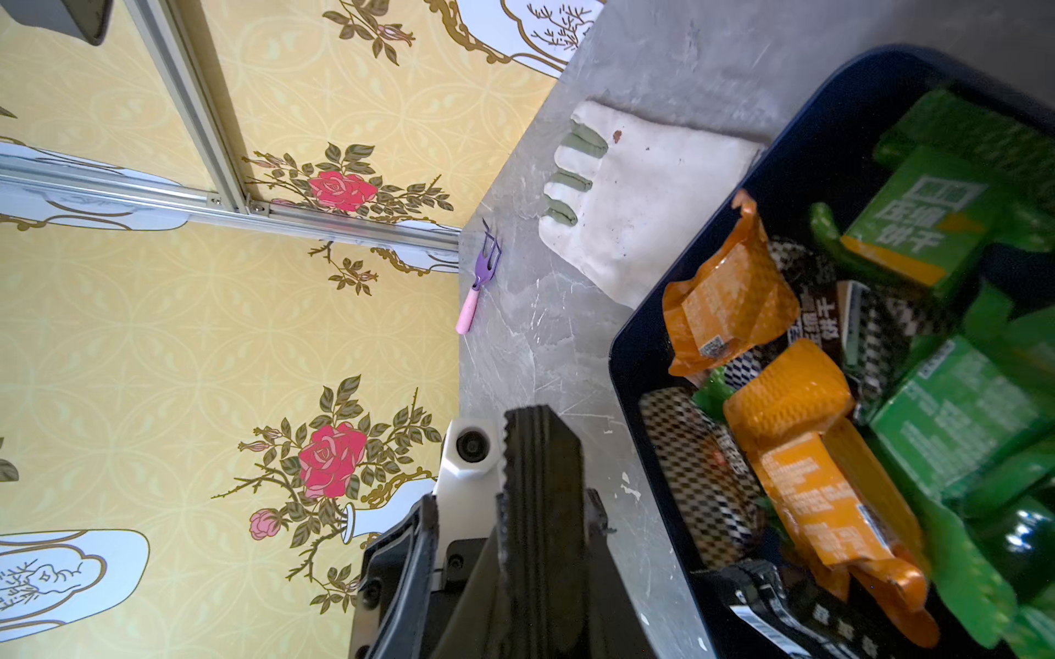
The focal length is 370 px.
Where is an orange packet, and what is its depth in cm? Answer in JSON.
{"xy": [731, 310], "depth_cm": 16.4}
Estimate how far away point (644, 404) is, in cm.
22.8
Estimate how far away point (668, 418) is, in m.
0.219
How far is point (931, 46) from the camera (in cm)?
16.0
